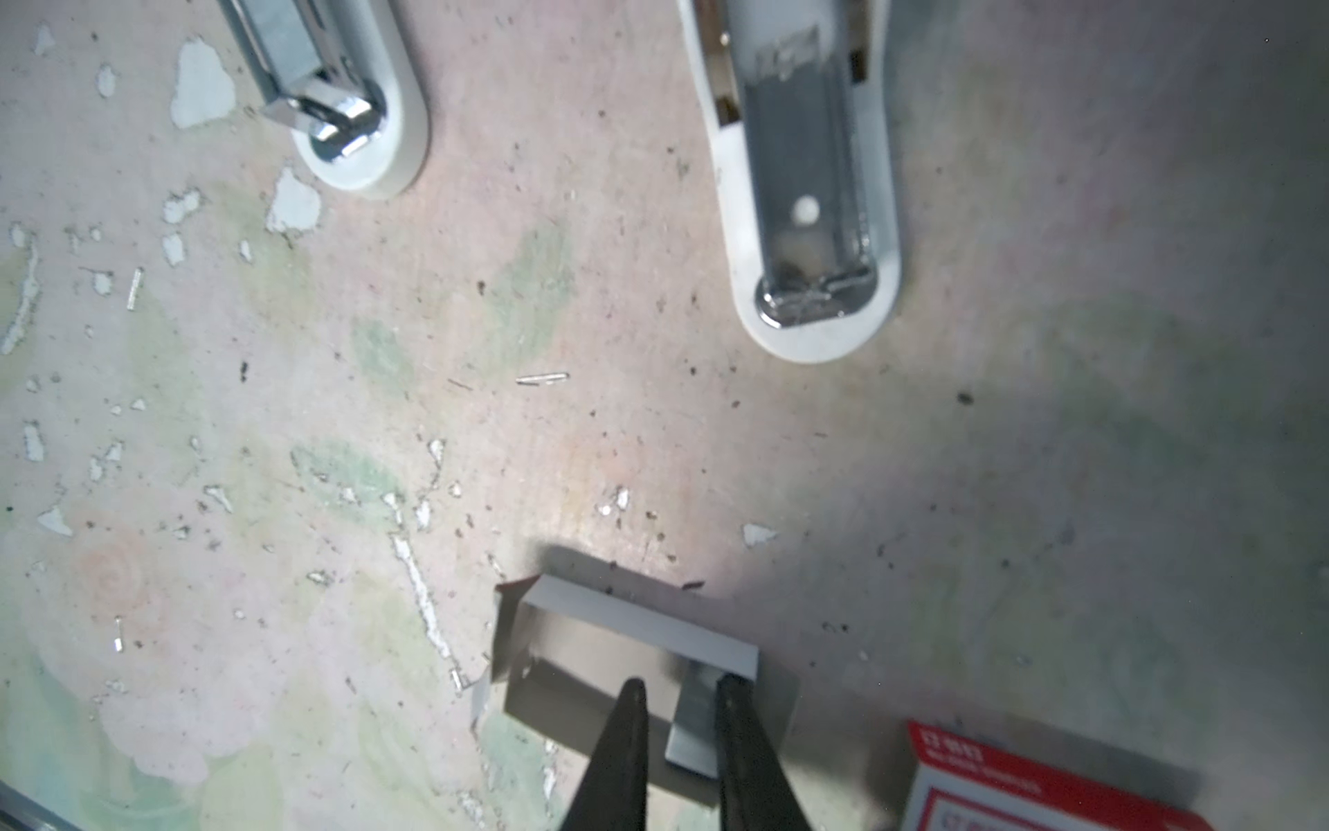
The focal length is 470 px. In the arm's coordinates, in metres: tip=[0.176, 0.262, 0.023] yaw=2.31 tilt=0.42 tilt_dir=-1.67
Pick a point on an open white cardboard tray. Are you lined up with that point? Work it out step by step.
Open white cardboard tray: pixel (632, 626)
Spot straight below the gripper: (670, 702)
Gap right in the picture ~ -0.010 m
Gap up in the picture ~ 0.012 m
Picture right, in the arm's axes = (cos(yaw), sin(yaw)) = (cos(2.31), sin(2.31)) = (-0.674, 0.739)
Picture up, in the arm's axes = (-sin(yaw), cos(yaw)) = (-0.739, -0.674)
Move = gap right * picture right + gap up * picture up = -0.010 * (-0.674, 0.739) + 0.012 * (-0.739, -0.674) = (-0.002, -0.015) m
New position = tip + move = (0.176, 0.262) + (-0.002, -0.015) = (0.174, 0.247) m
Distance to move = sqrt((-0.002)**2 + (-0.015)**2) = 0.015 m
Lined up (within 0.02 m)? 0.015 < 0.02, so yes
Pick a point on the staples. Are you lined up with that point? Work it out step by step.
Staples: pixel (694, 726)
Spot straight below the gripper: (670, 702)
Gap right in the picture ~ 0.006 m
Gap up in the picture ~ -0.002 m
Picture right, in the arm's axes = (cos(yaw), sin(yaw)) = (cos(2.31), sin(2.31)) = (-0.674, 0.739)
Picture up, in the arm's axes = (-sin(yaw), cos(yaw)) = (-0.739, -0.674)
Move = gap right * picture right + gap up * picture up = 0.006 * (-0.674, 0.739) + (-0.002) * (-0.739, -0.674) = (-0.003, 0.006) m
New position = tip + move = (0.176, 0.262) + (-0.003, 0.006) = (0.173, 0.268) m
Distance to move = sqrt((-0.003)**2 + 0.006**2) = 0.007 m
Lined up (within 0.02 m)? 0.007 < 0.02, so yes
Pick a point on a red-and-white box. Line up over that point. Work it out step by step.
Red-and-white box: pixel (1042, 784)
Spot straight below the gripper: (670, 702)
Gap right in the picture ~ 0.068 m
Gap up in the picture ~ -0.006 m
Picture right, in the arm's axes = (cos(yaw), sin(yaw)) = (cos(2.31), sin(2.31)) = (-0.674, 0.739)
Picture up, in the arm's axes = (-sin(yaw), cos(yaw)) = (-0.739, -0.674)
Move = gap right * picture right + gap up * picture up = 0.068 * (-0.674, 0.739) + (-0.006) * (-0.739, -0.674) = (-0.041, 0.054) m
New position = tip + move = (0.176, 0.262) + (-0.041, 0.054) = (0.135, 0.316) m
Distance to move = sqrt((-0.041)**2 + 0.054**2) = 0.068 m
Already lined up (within 0.02 m)? 0.068 >= 0.02, so no
